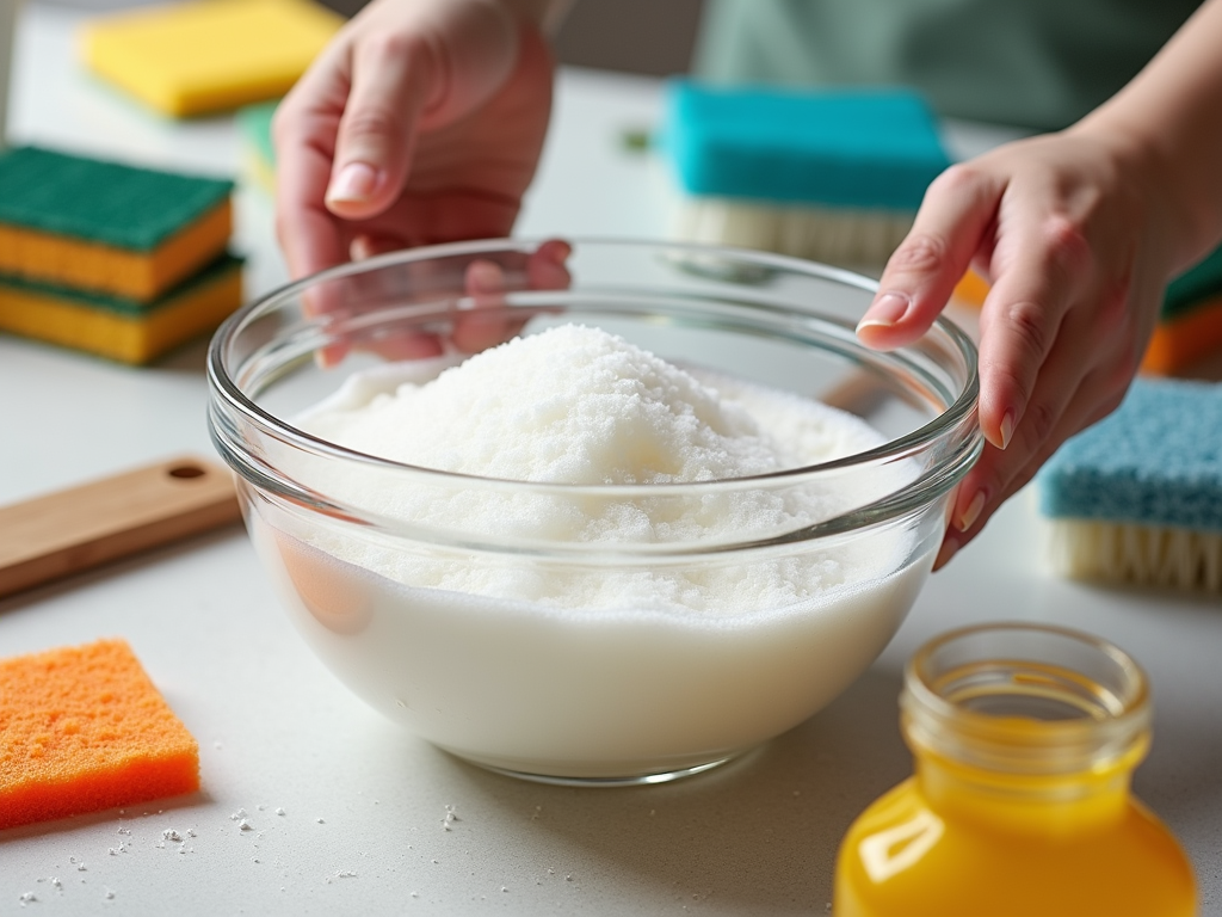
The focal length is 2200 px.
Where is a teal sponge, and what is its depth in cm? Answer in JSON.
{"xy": [802, 167], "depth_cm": 105.3}
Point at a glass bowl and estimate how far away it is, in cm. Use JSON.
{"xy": [580, 601], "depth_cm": 56.3}
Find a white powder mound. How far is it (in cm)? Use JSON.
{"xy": [602, 443], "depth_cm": 59.2}
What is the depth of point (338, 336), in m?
0.733
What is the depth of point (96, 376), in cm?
91.5
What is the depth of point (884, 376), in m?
0.725
